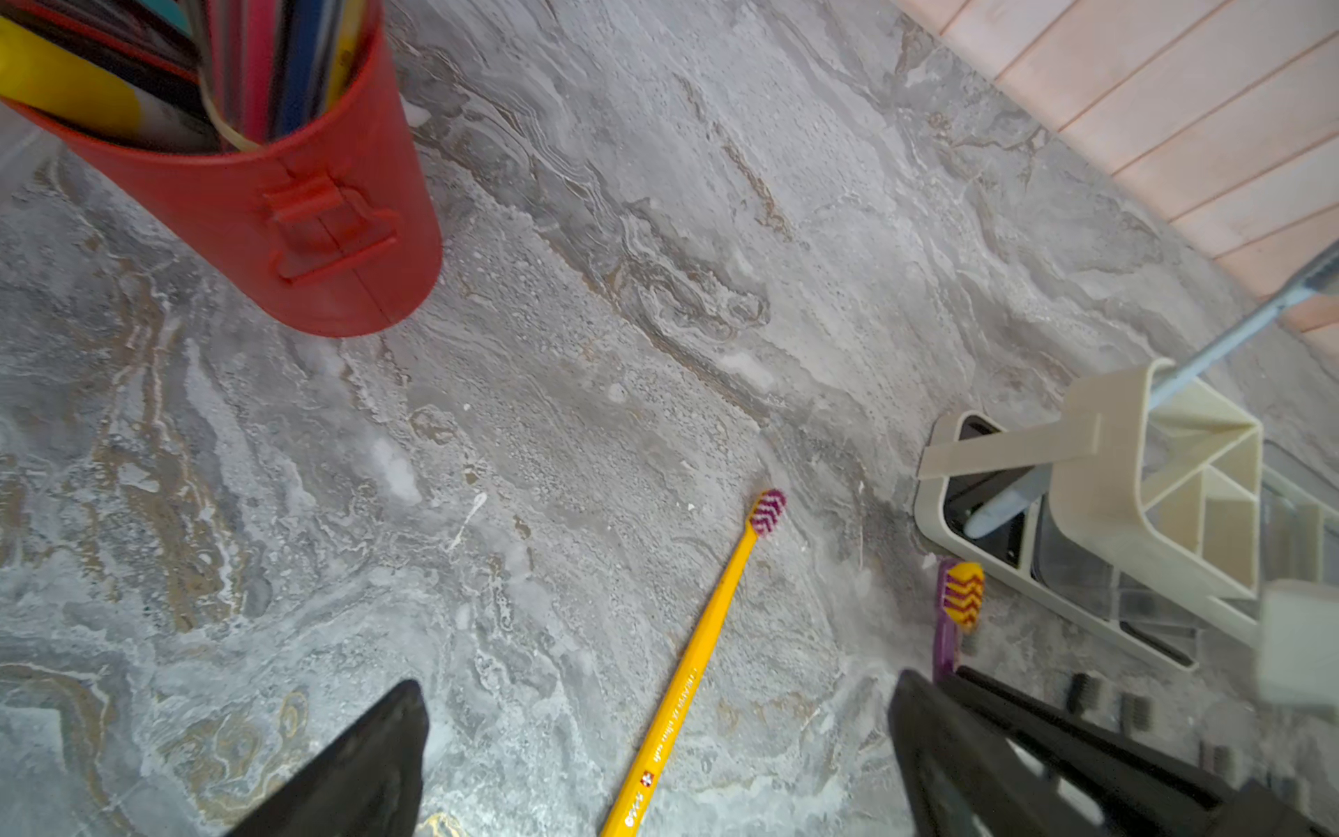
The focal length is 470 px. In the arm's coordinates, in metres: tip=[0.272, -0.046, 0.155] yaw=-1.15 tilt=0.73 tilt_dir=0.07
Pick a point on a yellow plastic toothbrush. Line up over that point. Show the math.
Yellow plastic toothbrush: at (648, 765)
Where the gripper would land: (573, 600)
Offset right in the image ≈ 0.036 m
Offset up in the image ≈ -0.069 m
Image right, in the arm's axes = (cos(yaw), sin(yaw)) = (cos(-1.15), sin(-1.15)) = (0.408, -0.913)
Image up, in the arm's axes = (-sin(yaw), cos(yaw)) = (0.913, 0.408)
Move = offset right × image right + offset up × image up = 0.036 × (0.408, -0.913) + (-0.069) × (0.913, 0.408) = (-0.048, -0.061) m
Target = tip + move = (0.272, -0.046) + (-0.048, -0.061) = (0.224, -0.107) m
Distance to move = √((-0.048)² + (-0.061)²) = 0.078 m
Already lined up (within 0.02 m)? 0.078 ≥ 0.02, so no
